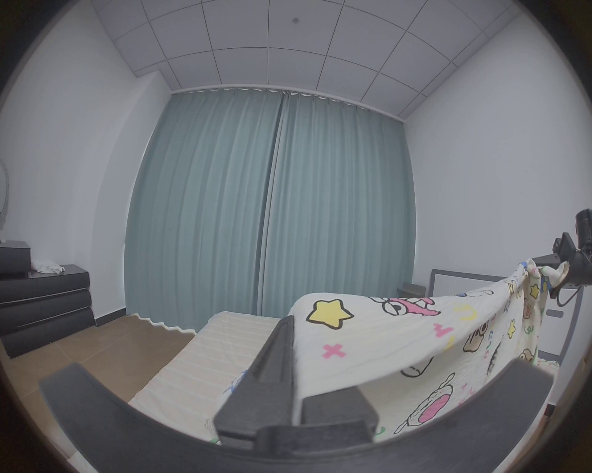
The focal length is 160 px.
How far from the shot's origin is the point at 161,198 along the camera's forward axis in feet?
4.438

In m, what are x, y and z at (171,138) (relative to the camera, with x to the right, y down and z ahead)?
(-1.451, -1.145, 1.384)

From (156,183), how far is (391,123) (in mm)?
3047

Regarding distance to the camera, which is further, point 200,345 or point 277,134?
point 277,134

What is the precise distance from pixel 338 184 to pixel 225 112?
155.8 cm

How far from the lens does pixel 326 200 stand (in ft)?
5.065

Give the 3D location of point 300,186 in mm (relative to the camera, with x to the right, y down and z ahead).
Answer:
(45, -483, 1519)

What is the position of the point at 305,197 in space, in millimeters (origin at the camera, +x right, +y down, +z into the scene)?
(99, -378, 1520)

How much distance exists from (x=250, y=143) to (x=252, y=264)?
124.1 cm

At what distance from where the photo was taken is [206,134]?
144.1 cm

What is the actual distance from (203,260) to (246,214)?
0.618 m

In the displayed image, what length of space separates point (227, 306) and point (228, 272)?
33.5 centimetres

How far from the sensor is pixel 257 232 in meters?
1.441

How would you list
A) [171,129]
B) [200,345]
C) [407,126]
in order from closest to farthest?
[200,345] < [171,129] < [407,126]

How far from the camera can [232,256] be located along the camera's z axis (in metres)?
1.415

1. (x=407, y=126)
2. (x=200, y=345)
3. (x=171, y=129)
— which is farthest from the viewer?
(x=407, y=126)

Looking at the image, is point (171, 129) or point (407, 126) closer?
point (171, 129)

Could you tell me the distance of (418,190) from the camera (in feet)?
5.273

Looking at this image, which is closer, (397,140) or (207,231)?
(207,231)

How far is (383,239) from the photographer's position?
159.6 cm

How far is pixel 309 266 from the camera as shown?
4.867 feet

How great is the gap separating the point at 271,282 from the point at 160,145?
202.8 cm

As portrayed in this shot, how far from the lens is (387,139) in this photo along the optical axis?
5.570 ft
